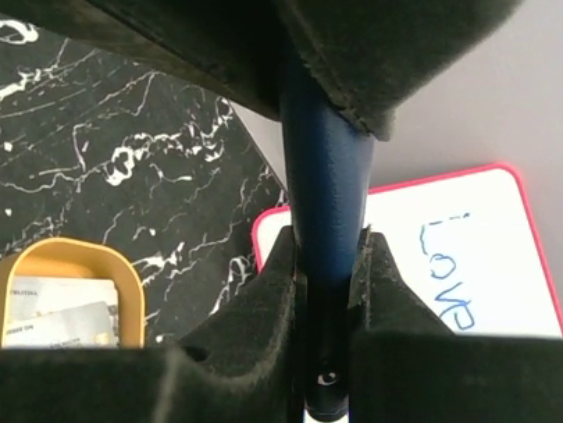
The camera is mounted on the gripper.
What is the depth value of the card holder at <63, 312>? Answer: 431 millimetres or so.
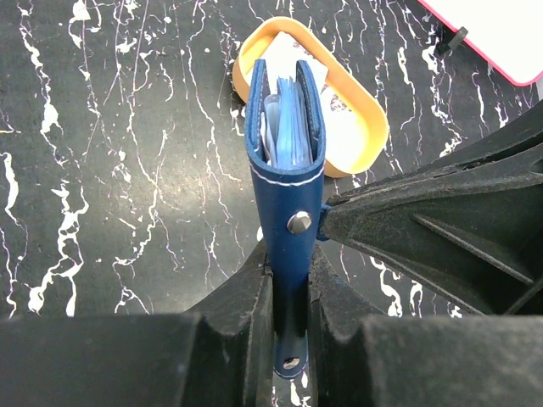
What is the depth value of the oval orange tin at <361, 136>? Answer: 453 millimetres or so.
